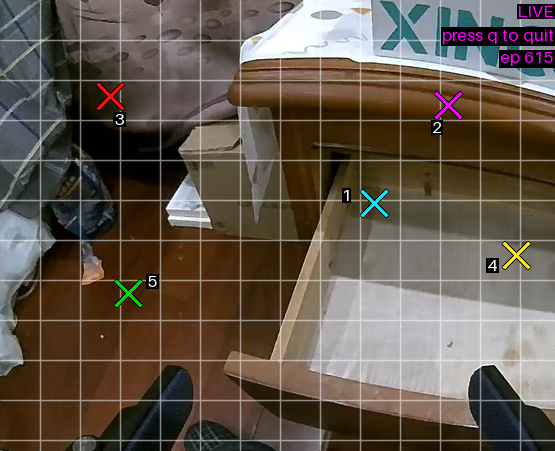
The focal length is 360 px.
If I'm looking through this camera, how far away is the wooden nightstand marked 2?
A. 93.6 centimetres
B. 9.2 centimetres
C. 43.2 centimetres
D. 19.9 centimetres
D
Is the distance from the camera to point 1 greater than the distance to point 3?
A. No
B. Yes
A
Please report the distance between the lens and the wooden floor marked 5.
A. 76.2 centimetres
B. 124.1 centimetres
A
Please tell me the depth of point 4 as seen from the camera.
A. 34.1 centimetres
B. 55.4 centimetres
A
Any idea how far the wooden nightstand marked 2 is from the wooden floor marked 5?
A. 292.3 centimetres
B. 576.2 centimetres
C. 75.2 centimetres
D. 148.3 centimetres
C
